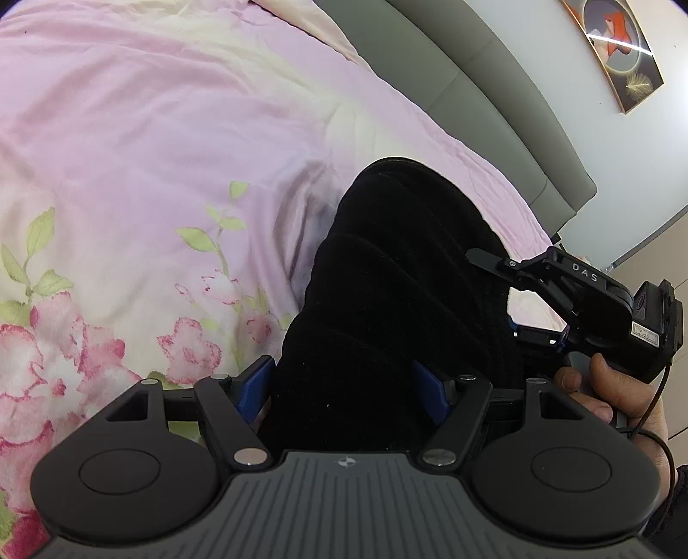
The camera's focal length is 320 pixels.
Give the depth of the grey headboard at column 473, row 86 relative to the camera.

97.4 centimeters

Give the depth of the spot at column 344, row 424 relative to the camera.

12.3 centimeters

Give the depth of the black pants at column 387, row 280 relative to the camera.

15.1 centimeters

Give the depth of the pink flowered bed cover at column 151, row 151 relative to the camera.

18.0 centimeters

